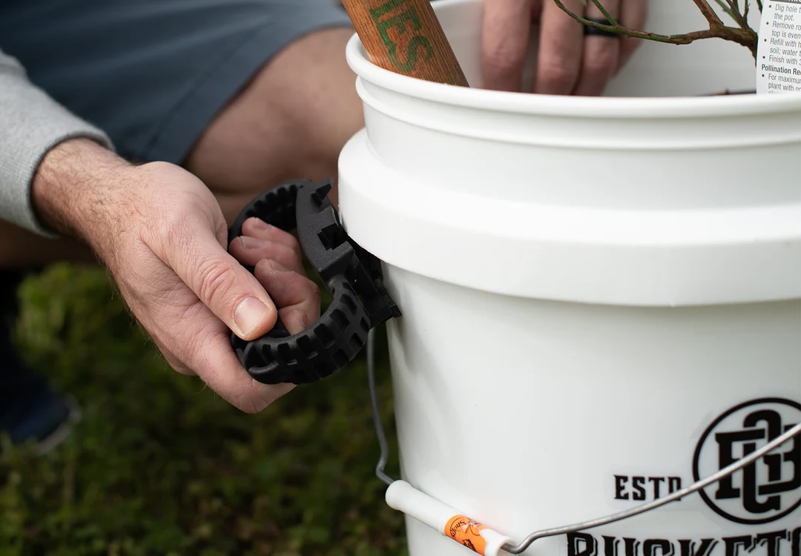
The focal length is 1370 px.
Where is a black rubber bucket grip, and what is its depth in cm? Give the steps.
Location: (336, 275)
Edge pixels: (314, 184), (317, 379)
Apparent size = sqrt((317 - 314)^2 + (379 - 184)^2) = 195 px
Physical size: about 11.0 cm
Depth = focal length * physical size / apparent size = 1370 * 11.0 / 195 = 77.3 cm
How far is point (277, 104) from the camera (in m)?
1.111
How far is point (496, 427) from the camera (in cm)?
75.7
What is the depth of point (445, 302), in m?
0.746
